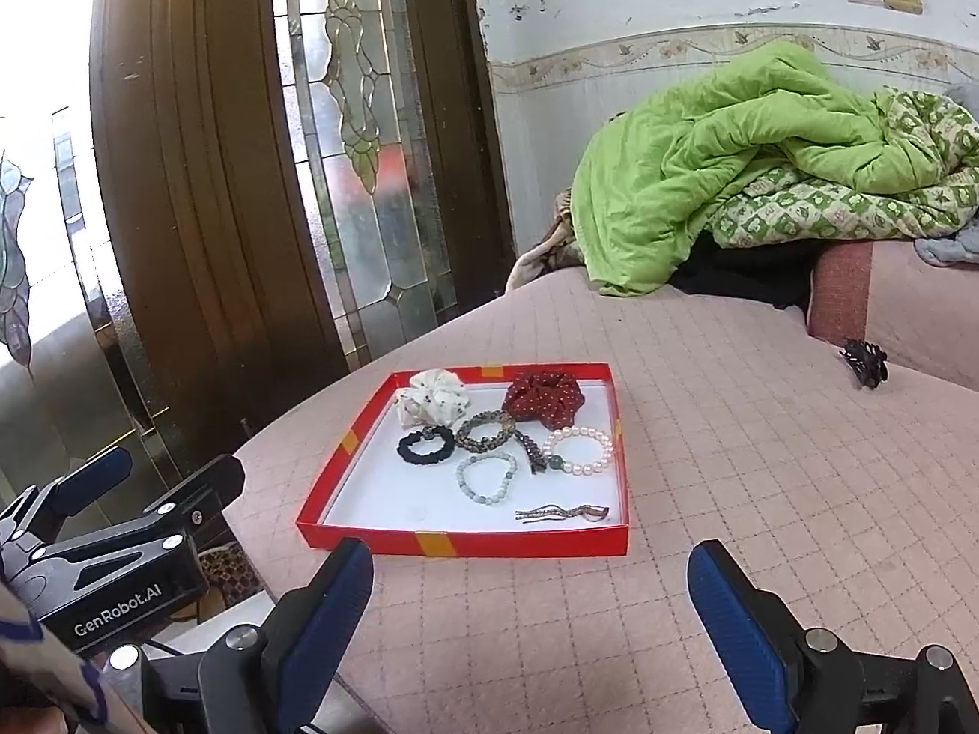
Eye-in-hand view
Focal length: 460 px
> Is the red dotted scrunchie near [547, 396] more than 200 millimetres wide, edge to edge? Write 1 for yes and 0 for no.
0
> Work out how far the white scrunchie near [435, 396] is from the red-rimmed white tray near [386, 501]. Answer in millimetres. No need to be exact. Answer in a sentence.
A straight line from the white scrunchie near [435, 396] to the red-rimmed white tray near [386, 501] would be 135 millimetres long.
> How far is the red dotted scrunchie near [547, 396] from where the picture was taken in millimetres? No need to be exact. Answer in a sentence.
The photo places the red dotted scrunchie near [547, 396] at a depth of 459 millimetres.
